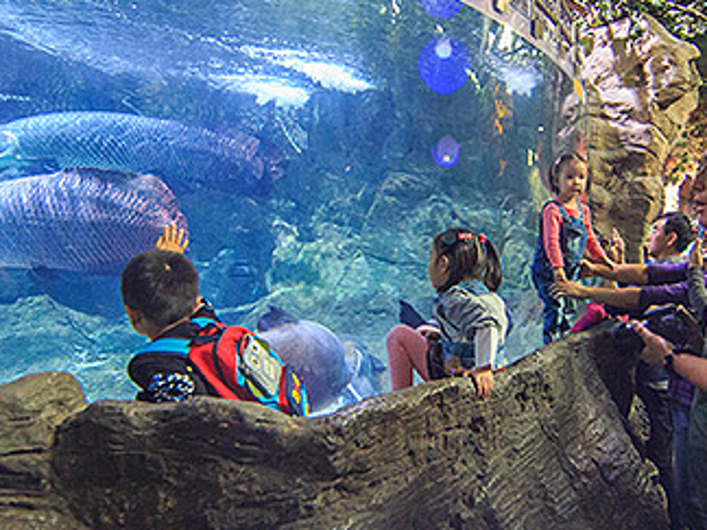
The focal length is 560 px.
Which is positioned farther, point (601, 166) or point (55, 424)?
point (601, 166)

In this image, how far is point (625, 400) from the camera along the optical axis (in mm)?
2725

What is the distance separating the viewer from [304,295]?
25.1 ft

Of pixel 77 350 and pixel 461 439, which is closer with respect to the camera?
pixel 461 439

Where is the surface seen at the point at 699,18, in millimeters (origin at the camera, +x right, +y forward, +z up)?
(5997, 8912, 4223)

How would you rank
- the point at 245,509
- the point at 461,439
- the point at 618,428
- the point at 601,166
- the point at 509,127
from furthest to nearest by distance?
the point at 601,166, the point at 509,127, the point at 618,428, the point at 461,439, the point at 245,509

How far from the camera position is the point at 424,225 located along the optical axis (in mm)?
6901

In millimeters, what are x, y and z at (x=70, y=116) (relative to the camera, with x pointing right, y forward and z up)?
(-2570, 6009, 1371)

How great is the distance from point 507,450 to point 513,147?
17.2ft

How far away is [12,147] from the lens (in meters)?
6.07

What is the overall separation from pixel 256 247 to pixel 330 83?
226 cm

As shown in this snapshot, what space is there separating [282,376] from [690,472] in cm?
148

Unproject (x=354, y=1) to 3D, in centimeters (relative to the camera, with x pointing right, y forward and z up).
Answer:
(10, 574, 256)

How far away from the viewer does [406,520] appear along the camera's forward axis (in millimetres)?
1721

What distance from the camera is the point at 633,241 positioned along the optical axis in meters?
7.70

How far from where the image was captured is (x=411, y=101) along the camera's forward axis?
6.54m

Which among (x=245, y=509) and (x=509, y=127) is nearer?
(x=245, y=509)

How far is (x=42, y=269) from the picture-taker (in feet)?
18.3

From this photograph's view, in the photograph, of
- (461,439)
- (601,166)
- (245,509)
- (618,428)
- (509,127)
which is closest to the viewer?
(245,509)

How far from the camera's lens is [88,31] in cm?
694

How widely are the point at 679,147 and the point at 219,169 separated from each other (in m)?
7.74

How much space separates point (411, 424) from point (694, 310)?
59.9 inches

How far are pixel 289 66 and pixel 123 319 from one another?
135 inches
